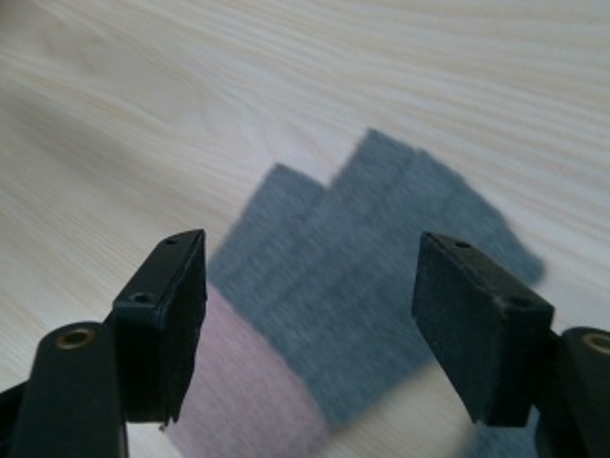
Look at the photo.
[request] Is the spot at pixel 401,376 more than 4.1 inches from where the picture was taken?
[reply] Yes
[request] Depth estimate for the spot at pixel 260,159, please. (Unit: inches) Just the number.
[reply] 8.2
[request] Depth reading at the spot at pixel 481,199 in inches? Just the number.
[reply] 6.8
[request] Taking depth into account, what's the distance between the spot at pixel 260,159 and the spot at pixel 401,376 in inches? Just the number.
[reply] 4.7
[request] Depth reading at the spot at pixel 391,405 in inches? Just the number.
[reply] 6.5
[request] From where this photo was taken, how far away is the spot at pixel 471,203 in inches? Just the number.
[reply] 6.8
